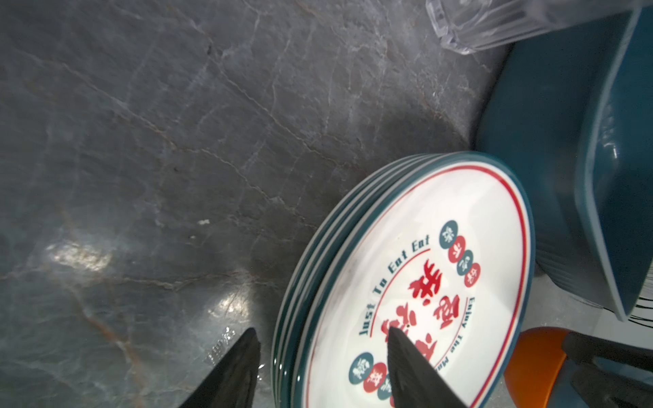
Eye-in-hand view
What's the 3D distance pixel (418,249) to pixel (479,200), in centimetres? Return JSON. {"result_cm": 5.1}
Give me the depth of pixel (103,199). Measure in centimetres. Return JSON. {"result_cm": 8.6}
How far do you reckon pixel (210,282) is from pixel (144,276), in centimetres? Return JSON. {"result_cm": 2.6}
I'd like the distance from the camera to pixel (144,276). Measure in centimetres. Return JSON. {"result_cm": 9.6}
Identify the one closer to the camera: pixel (418,249) or pixel (210,282). Return JSON. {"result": "pixel (210,282)"}
Do you think pixel (368,287) or pixel (479,200) is closer to the camera? Return JSON. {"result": "pixel (368,287)"}
What's the depth of pixel (377,92) in this frame, in centimetres? Return JSON. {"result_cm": 13.6}
Next, the distance between pixel (368,287) and pixel (377,92). Measure in centimetres. Return JSON. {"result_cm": 10.5}
